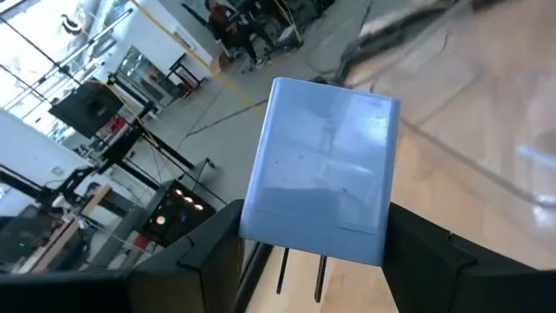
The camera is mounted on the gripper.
* **more distant of the point at (124, 173) / the point at (534, 81):** the point at (124, 173)
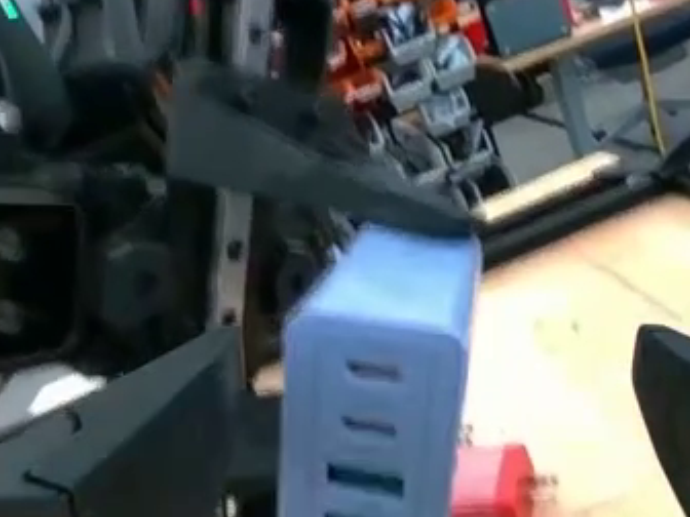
* **more distant of the point at (539, 300) / the point at (668, 337):** the point at (539, 300)
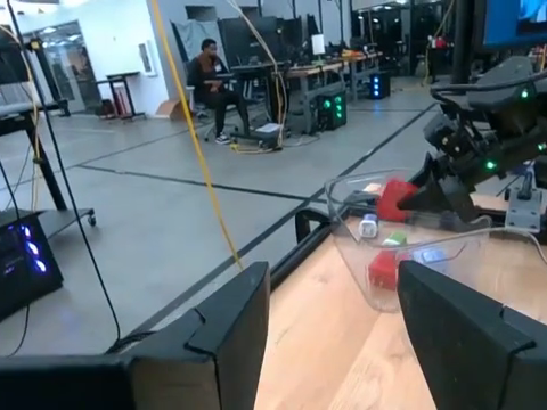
* **more distant of the point at (111, 103) / the point at (67, 272):** the point at (111, 103)
